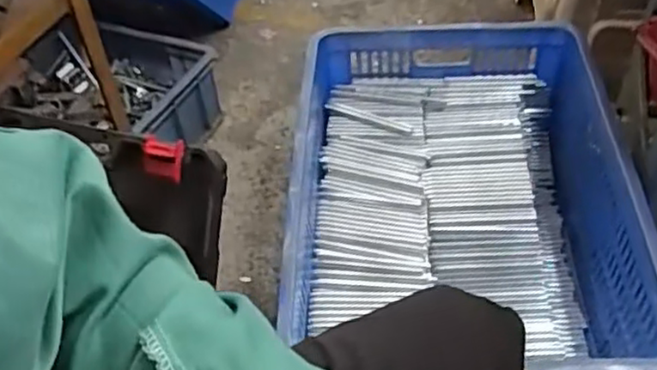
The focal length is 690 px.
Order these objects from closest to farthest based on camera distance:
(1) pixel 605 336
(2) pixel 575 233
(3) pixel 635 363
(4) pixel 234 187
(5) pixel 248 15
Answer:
(3) pixel 635 363 < (1) pixel 605 336 < (2) pixel 575 233 < (4) pixel 234 187 < (5) pixel 248 15

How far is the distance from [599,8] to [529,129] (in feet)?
0.98

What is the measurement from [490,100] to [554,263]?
287 mm

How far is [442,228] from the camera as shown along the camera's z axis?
955mm

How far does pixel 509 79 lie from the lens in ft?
3.77

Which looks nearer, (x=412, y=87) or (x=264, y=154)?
(x=412, y=87)

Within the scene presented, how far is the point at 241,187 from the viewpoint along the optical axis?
48.52 inches

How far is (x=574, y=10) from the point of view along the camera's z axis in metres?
1.30

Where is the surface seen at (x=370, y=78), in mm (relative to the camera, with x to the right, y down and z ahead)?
(70, -177, 1154)

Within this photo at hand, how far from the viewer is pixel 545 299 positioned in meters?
0.94

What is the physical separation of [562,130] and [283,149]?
50.2 cm

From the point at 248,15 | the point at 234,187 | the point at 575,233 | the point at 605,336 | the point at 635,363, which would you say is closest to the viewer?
the point at 635,363

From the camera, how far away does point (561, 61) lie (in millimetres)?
1122

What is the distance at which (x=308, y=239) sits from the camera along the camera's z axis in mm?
906

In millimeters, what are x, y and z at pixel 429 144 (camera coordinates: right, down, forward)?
(158, -63, 1073)

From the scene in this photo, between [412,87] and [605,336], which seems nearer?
[605,336]

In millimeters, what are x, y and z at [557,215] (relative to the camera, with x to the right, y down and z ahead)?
(378, 51, 1118)

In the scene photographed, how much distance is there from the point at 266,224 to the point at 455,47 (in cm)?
42.9

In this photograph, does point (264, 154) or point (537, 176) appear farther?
point (264, 154)

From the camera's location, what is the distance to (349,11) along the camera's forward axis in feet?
5.40

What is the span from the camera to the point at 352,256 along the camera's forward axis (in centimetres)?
90.0

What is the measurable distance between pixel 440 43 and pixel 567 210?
34.5cm

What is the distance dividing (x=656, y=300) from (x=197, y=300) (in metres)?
0.61
